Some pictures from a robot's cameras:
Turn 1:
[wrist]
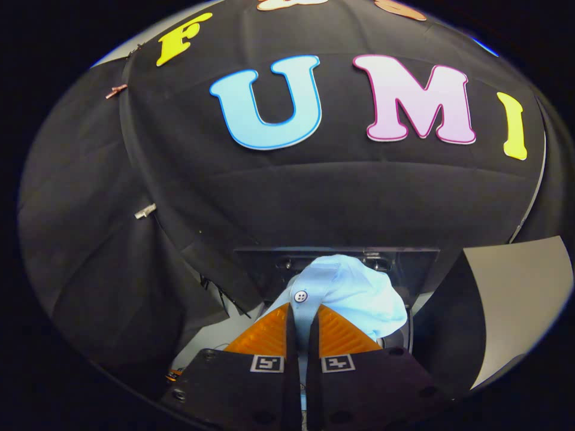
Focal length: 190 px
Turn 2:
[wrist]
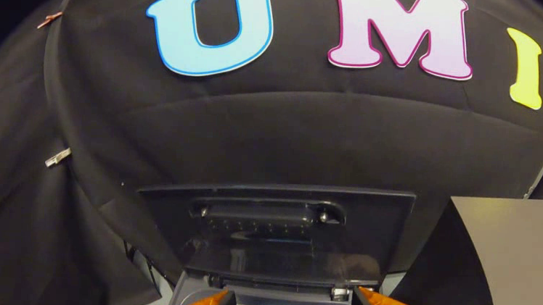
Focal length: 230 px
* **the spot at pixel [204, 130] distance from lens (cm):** 63
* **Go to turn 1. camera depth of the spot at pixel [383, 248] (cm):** 29
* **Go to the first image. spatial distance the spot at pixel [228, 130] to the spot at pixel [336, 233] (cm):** 55
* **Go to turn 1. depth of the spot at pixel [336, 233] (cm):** 68
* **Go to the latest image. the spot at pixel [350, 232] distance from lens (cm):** 27
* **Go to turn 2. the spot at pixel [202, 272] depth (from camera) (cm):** 35
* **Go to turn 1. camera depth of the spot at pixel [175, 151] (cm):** 64
